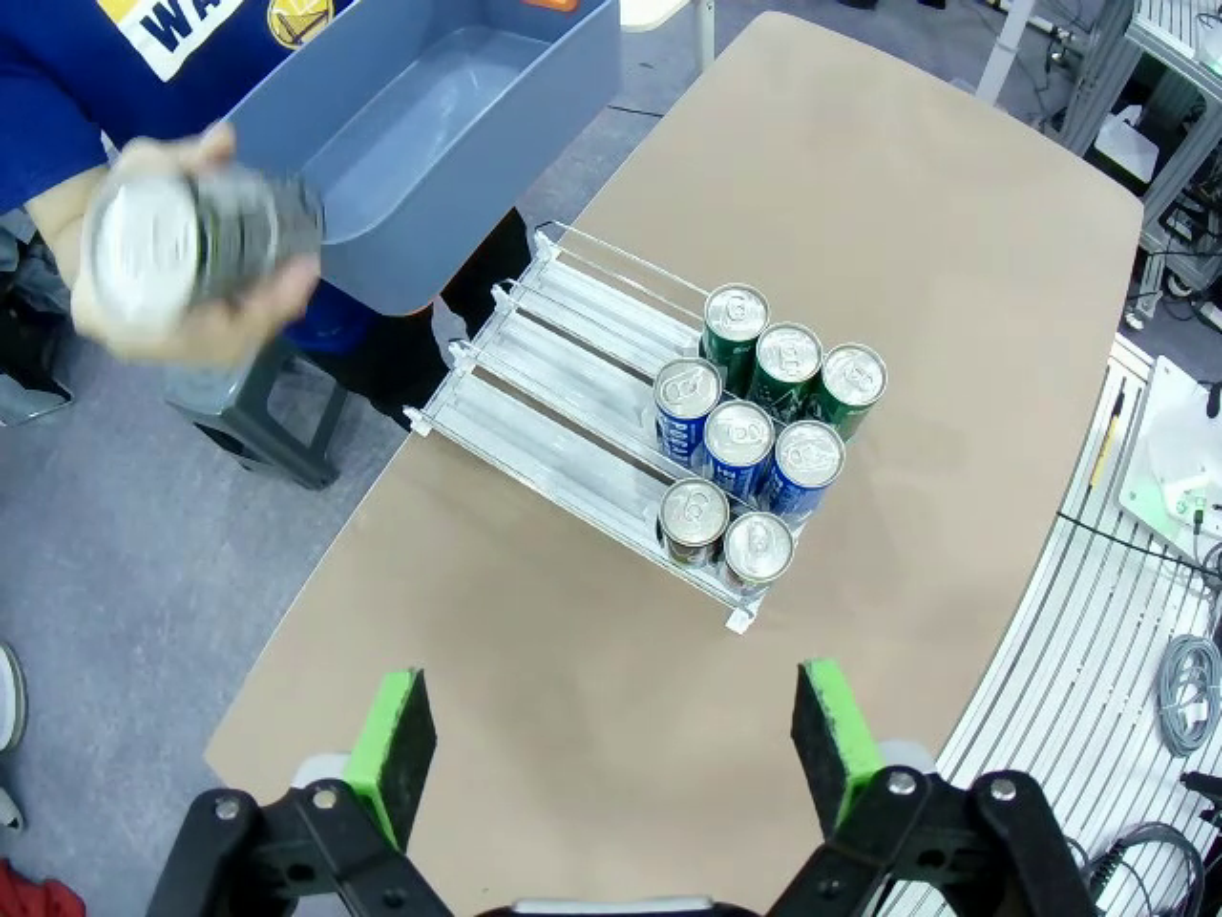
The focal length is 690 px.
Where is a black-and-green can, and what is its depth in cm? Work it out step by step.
Location: (736, 306)
Opposite edges: (703, 329), (755, 344)
Span in pixels = sqrt((755 - 703)^2 + (344 - 329)^2) = 54 px
Physical span ≈ 4.2 cm
Distance from the camera = focal length * physical span / span in pixels = 690 * 4.2 / 54 = 53.7 cm
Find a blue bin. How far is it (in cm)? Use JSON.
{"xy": [422, 113], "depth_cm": 47.6}
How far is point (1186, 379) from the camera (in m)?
0.720
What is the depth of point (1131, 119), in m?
1.374
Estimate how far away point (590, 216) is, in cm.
73.0
